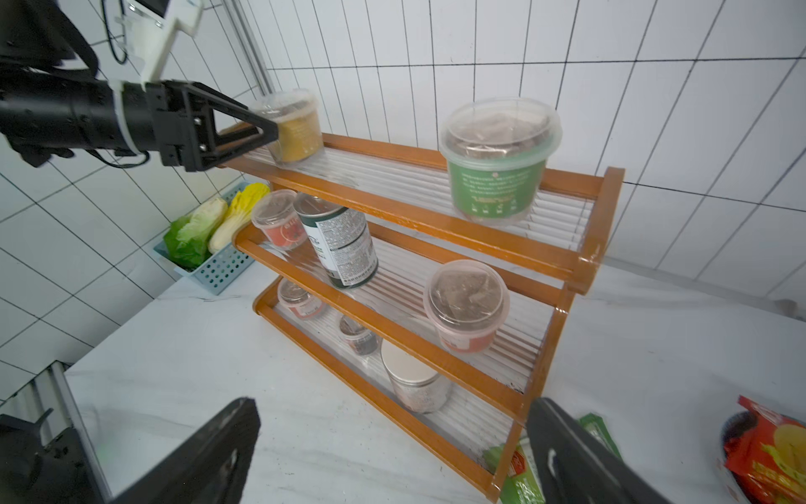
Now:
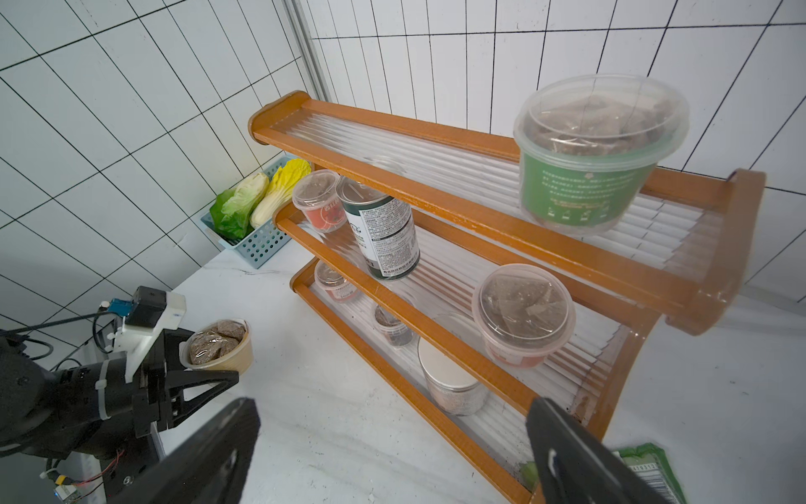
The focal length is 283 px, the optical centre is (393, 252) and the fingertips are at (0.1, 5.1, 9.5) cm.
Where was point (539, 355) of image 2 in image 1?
[483, 335]
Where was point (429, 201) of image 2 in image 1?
[377, 207]
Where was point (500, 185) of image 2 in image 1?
[438, 191]
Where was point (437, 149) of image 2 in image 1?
[385, 164]
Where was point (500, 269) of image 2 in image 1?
[445, 267]
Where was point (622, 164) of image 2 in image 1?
[516, 163]
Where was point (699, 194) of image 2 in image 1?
[585, 188]
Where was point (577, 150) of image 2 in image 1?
[484, 155]
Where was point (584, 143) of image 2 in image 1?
[487, 148]
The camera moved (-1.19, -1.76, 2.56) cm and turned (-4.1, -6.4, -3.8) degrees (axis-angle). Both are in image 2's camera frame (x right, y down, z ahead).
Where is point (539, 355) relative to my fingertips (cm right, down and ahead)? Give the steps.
In image 1: (483, 335)
Lens distortion: small
Without the rotation = (483, 335) rotated by (4.1, 6.4, 3.8) degrees = (512, 323)
Shift in y = 323 − 355 = -32 px
Pixels from centre = 323 − 252 = 71 px
Depth = (focal length × move down − pixels from centre × move ahead) / shift = (283 × (-1.76) − 71 × 2.56) / (-32) = (-498.08 − 181.76) / (-32) = -679.84 / (-32) = 21.2 cm
Right of the camera ≈ 10.9 cm
Down from the camera ≈ 7.2 cm
Offset = (right, down, depth) − fingertips = (10.9, 7.2, 21.2) − (0.1, 5.1, 9.5) = (10.8, 2.1, 11.7) cm
If I closed now, would that point be between the fingertips? no
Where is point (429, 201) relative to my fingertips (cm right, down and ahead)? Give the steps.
In image 1: (377, 207)
Lens distortion: small
Without the rotation = (377, 207) rotated by (4.1, 6.4, 3.8) degrees = (412, 186)
Shift in x = 412 − 429 = -17 px
Pixels from centre = 412 − 393 = 19 px
Depth = (focal length × move right − pixels from centre × move ahead) / shift = (283 × (-1.19) − 19 × 2.56) / (-17) = (-336.77 − 48.64) / (-17) = -385.41 / (-17) = 22.7 cm
Right of the camera ≈ 2.8 cm
Down from the camera ≈ -3.8 cm
Offset = (right, down, depth) − fingertips = (2.8, -3.8, 22.7) − (0.1, 5.1, 9.5) = (2.7, -8.9, 13.2) cm
If I closed now, would that point be between the fingertips? no
